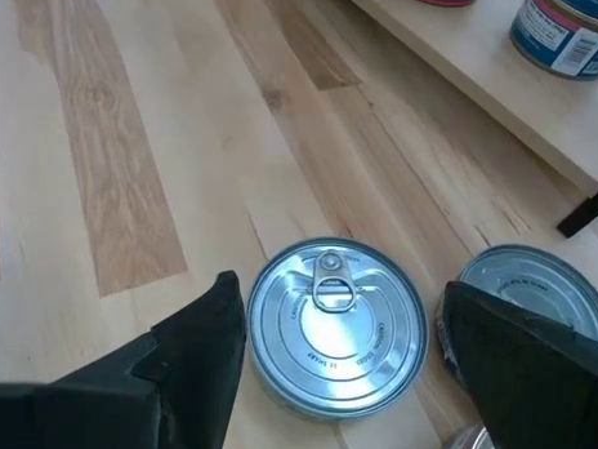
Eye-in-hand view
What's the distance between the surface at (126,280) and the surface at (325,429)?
12.6cm.
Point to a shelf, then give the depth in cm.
(499,112), 27.4cm
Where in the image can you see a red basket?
There isn't a red basket in this view.
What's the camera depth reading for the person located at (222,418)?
I can't tell, because I don't see any person.
